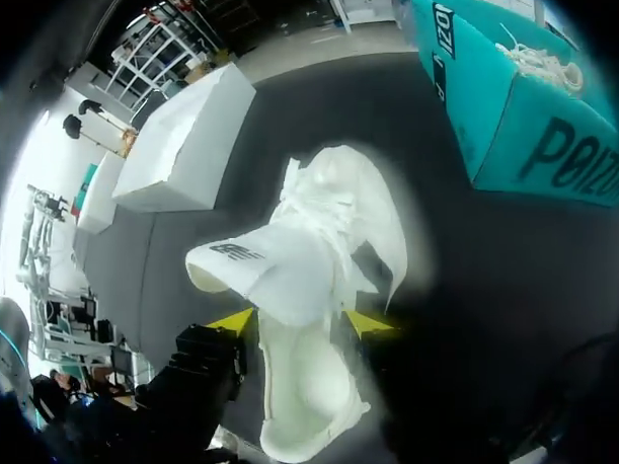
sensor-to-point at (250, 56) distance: 226.9 centimeters
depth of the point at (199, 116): 26.9 centimeters
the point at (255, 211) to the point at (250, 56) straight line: 332.4 centimeters
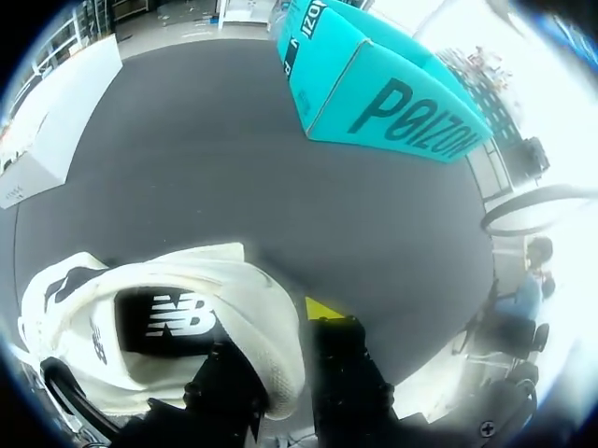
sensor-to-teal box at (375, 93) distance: 16.4 centimeters
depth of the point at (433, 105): 17.1 centimeters
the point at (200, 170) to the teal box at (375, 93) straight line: 21.0 centimeters
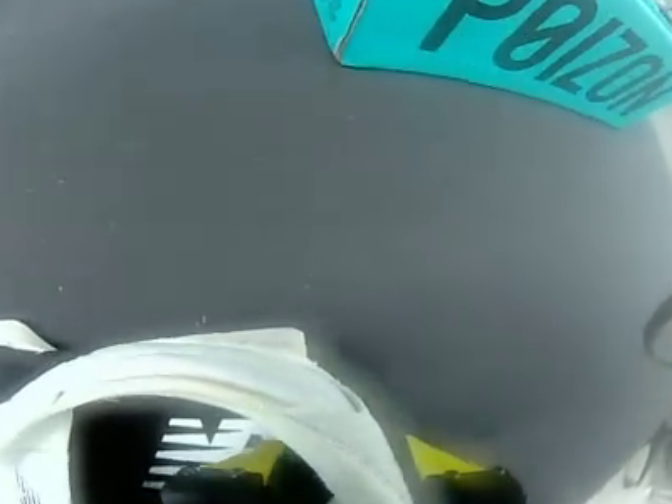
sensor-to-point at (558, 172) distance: 26.4 centimeters
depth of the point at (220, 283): 16.8 centimeters
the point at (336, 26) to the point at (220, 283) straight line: 17.5 centimeters
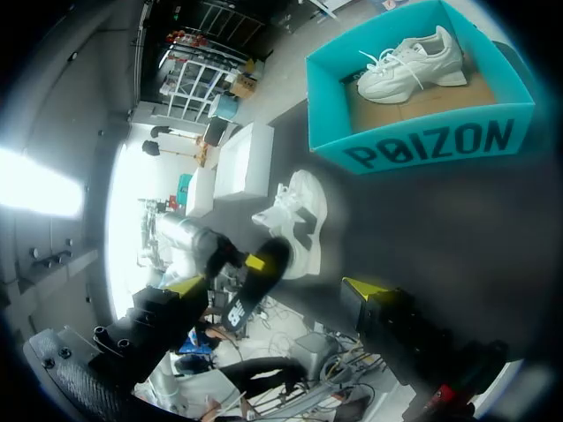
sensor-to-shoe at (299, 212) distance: 45.3 centimeters
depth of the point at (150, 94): 335.7 centimeters
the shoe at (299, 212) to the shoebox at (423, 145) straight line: 31.7 centimeters
